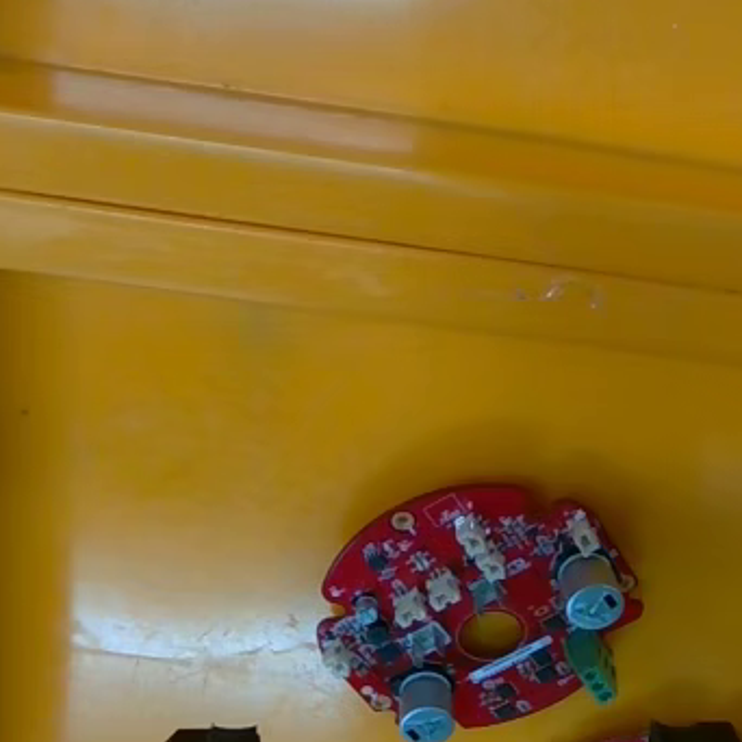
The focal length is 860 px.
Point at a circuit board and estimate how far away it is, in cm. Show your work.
Location: (415, 584)
Endpoints: (322, 656), (620, 556)
Size in the image = sqrt((620 - 322)^2 + (656 - 556)^2) = 314 px
Real size ≈ 9.2 cm
Distance = focal length * real size / size in the image = 860 * 9.2 / 314 = 25.2 cm
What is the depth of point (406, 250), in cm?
16.2
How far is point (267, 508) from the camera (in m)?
0.25
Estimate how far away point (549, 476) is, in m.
0.25
